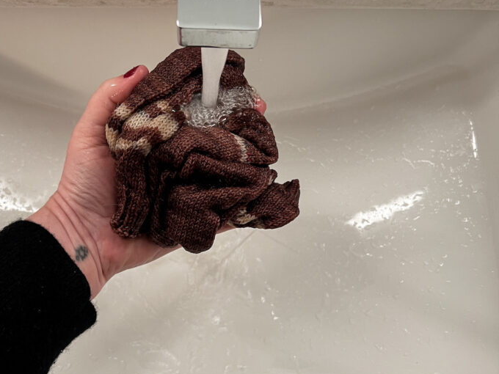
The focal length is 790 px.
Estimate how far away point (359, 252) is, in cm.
71.6
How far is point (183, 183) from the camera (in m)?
0.51
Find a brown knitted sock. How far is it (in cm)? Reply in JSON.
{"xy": [193, 161], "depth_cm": 49.7}
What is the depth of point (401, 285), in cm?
69.7
